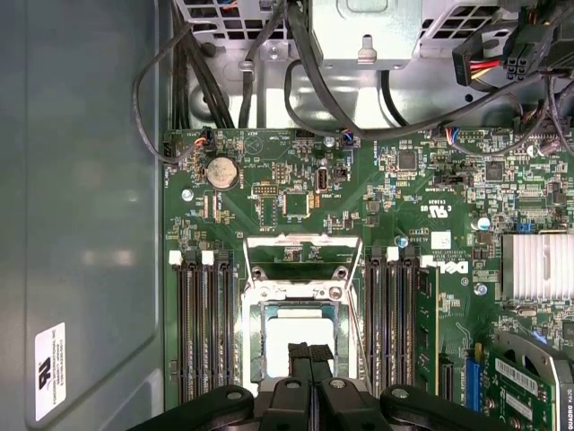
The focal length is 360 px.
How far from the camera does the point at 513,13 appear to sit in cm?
20.8

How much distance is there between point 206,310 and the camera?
23.3 centimetres

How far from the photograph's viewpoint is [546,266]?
224 millimetres

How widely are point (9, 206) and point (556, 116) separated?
28.9 cm

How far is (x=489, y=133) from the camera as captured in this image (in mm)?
235

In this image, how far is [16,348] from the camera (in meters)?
0.112

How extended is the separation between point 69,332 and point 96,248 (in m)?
0.038

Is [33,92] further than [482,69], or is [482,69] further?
[482,69]

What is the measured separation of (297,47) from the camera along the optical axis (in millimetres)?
165

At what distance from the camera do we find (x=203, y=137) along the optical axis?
217mm

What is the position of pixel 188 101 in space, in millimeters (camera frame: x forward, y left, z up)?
(253, 70, 85)

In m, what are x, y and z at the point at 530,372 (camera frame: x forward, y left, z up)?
(0.180, -0.125, -0.078)

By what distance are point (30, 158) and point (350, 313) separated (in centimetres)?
19.1

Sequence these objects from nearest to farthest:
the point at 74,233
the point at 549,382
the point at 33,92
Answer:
the point at 33,92
the point at 74,233
the point at 549,382

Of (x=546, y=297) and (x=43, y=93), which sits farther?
(x=546, y=297)

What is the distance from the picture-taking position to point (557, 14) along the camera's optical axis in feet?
0.501

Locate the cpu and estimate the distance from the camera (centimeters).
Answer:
(287,328), 22.7 centimeters

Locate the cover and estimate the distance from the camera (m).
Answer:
(304,241), 0.235 m

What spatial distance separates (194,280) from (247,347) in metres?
0.056
